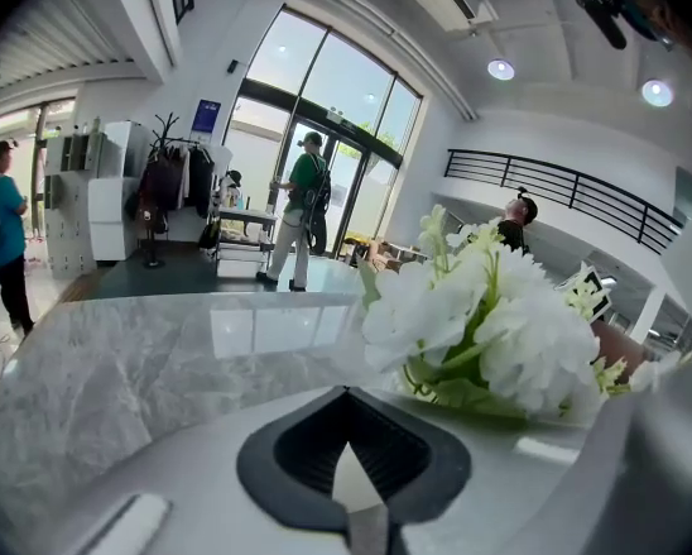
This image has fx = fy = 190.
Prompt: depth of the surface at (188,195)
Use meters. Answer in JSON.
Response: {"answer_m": 1.91}

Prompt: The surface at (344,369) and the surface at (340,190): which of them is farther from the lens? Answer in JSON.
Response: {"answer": "surface at (340,190)"}

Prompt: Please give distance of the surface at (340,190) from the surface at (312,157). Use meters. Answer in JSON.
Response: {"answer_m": 1.99}

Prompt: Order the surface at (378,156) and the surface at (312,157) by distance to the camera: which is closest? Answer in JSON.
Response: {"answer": "surface at (312,157)"}

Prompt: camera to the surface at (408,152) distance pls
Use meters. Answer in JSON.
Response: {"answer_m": 3.81}

